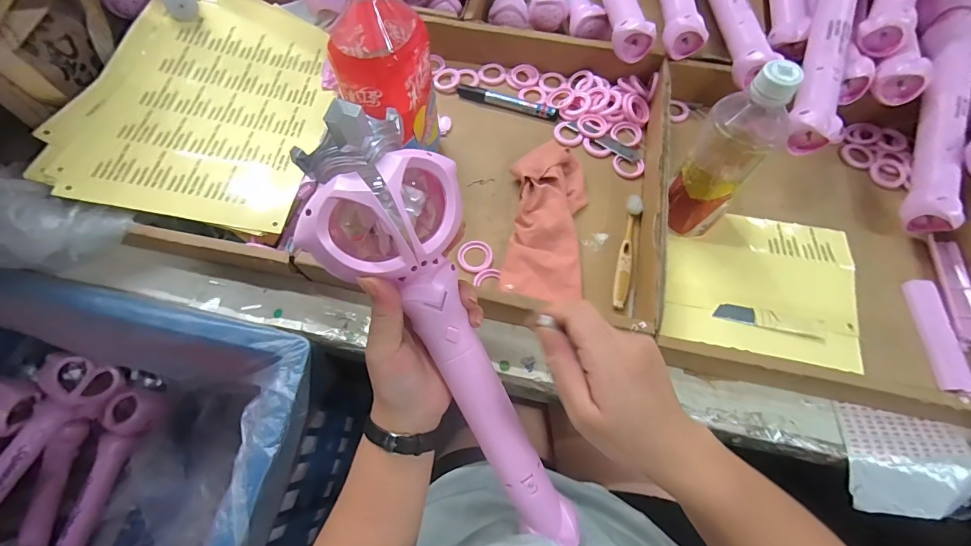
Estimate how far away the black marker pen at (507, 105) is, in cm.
53.7
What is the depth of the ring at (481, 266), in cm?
44.5
